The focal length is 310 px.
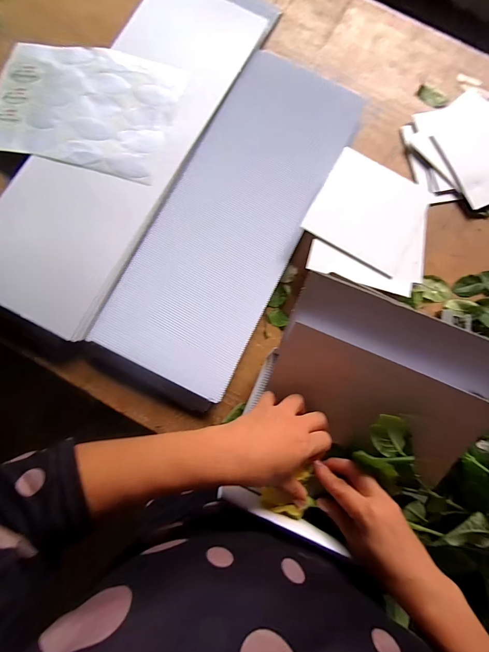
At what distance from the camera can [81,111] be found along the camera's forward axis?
0.50 m

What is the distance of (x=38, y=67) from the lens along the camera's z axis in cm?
52.3

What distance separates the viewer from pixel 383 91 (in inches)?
23.02

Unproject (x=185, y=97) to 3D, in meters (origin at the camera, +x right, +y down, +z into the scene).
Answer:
(-0.097, -0.377, 0.513)

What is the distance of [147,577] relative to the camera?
19.8 cm

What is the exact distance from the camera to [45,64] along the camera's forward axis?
522mm

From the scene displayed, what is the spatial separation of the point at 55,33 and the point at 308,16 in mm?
473

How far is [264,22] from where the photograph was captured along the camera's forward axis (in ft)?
1.82

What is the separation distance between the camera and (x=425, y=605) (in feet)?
0.81

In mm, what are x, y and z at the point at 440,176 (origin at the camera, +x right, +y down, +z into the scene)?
(347, -264, 551)

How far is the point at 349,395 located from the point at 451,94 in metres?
0.63

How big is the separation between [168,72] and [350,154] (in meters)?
0.34

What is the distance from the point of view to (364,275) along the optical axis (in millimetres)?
460

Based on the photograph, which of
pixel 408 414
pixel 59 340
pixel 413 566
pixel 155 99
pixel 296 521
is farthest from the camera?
pixel 155 99

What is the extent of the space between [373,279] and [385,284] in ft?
0.06

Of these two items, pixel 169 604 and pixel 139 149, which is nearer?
pixel 169 604

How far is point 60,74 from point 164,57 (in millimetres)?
175

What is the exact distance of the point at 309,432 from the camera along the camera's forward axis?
29.2 centimetres

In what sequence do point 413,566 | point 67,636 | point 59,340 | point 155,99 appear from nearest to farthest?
point 67,636 → point 413,566 → point 59,340 → point 155,99

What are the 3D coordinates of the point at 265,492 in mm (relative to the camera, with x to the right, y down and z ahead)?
(21, 170, 316)

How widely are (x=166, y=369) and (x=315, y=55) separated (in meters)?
0.65

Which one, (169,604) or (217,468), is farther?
(217,468)

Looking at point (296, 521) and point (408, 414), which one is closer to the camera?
point (296, 521)
